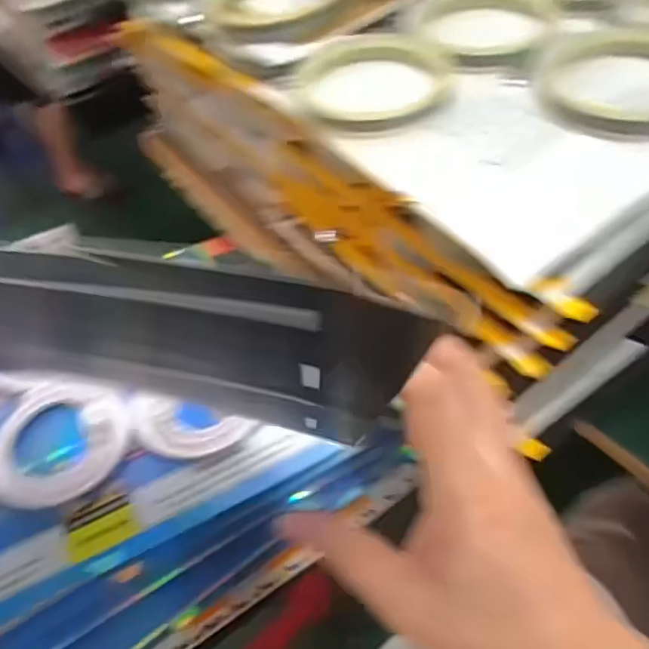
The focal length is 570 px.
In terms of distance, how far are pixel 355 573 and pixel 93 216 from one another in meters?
1.81

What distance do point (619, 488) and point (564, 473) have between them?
0.203ft

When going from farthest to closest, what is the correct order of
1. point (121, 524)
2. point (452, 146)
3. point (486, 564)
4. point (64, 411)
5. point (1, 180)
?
point (1, 180) > point (64, 411) > point (121, 524) > point (452, 146) > point (486, 564)

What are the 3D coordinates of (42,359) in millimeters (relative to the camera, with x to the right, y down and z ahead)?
(-334, 42, 671)

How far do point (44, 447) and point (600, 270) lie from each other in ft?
1.71

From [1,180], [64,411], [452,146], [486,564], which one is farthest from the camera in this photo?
[1,180]

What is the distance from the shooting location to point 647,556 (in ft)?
1.94

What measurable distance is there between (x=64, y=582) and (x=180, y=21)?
525 mm

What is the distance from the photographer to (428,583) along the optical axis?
0.749 feet

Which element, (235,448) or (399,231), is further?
(235,448)

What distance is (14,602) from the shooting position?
19.09 inches

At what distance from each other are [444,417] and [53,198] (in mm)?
2223

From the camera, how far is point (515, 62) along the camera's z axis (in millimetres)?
449

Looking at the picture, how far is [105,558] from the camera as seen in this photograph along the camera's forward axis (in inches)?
19.72

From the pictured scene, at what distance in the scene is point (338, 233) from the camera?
0.48 m

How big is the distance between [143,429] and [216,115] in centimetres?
32.7

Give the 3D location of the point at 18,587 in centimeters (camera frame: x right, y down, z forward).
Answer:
(-26.1, 22.4, 48.3)

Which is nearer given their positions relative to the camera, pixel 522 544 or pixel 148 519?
pixel 522 544

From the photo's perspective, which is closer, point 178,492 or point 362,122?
point 362,122

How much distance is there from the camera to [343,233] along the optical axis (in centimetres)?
47.6

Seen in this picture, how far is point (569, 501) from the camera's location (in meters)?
0.66

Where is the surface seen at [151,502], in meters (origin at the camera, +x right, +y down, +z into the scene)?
(-0.160, 0.165, 0.523)

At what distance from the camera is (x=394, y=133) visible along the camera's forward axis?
42.0 centimetres
